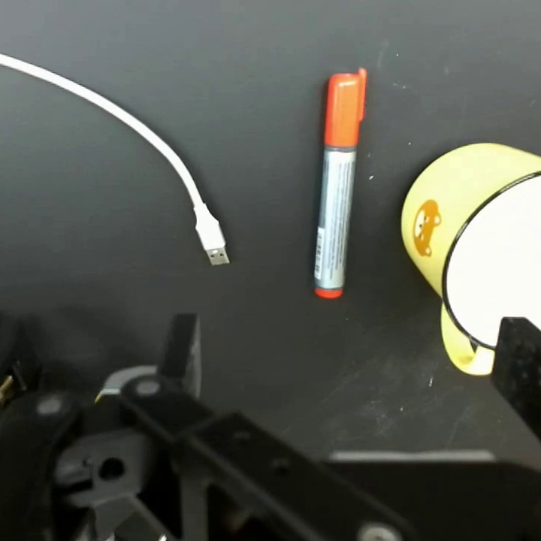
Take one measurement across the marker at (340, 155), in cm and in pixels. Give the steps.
True size ≈ 13.4 cm
Endpoints: (329, 298), (347, 73)
Size in pixels = √((347 − 329)² + (298 − 73)²) = 226 px
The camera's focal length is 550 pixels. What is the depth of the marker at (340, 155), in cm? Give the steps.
Distance = focal length × true size ÷ size in pixels = 550 × 13.4 ÷ 226 = 32.6 cm
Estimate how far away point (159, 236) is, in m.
0.334
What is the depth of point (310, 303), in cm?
36.1
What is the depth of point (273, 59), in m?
0.296
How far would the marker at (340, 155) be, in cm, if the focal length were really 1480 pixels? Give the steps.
Distance = focal length × true size ÷ size in pixels = 1480 × 13.4 ÷ 226 = 87.8 cm
